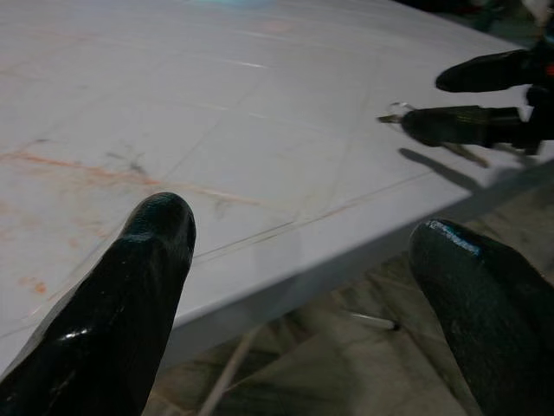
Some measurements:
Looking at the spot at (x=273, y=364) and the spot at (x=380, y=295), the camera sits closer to the spot at (x=273, y=364).
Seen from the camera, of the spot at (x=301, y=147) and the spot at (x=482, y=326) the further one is the spot at (x=301, y=147).
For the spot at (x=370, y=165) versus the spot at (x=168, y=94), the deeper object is the spot at (x=168, y=94).
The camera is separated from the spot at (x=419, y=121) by 27.9 cm.
